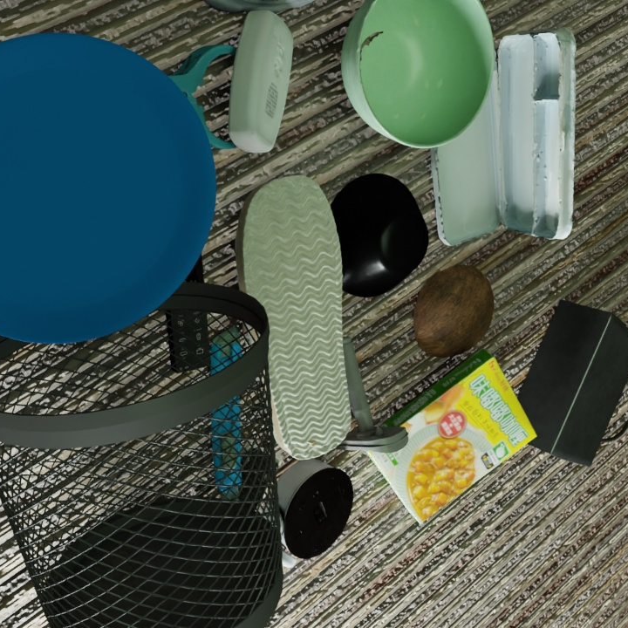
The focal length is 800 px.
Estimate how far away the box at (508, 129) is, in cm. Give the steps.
Edge pixels: (512, 34), (512, 230)
Physical span parallel to the image plane: about 19.6 cm
Span in pixels = 230 - 34 = 196 px
Depth = focal length * physical span / span in pixels = 800 * 19.6 / 196 = 80.0 cm
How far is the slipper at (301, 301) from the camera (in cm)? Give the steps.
Edge pixels: (285, 175), (302, 461)
Physical span parallel to the image plane: about 26.5 cm
Span in pixels = sqrt((302 - 285)^2 + (461 - 175)^2) = 287 px
Depth = focal length * physical span / span in pixels = 800 * 26.5 / 287 = 73.9 cm
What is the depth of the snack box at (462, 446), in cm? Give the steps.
Edge pixels: (387, 482), (512, 387)
Physical span parallel to the image plane: about 17.1 cm
Span in pixels = sqrt((512 - 387)^2 + (482 - 387)^2) = 157 px
Depth = focal length * physical span / span in pixels = 800 * 17.1 / 157 = 87.1 cm
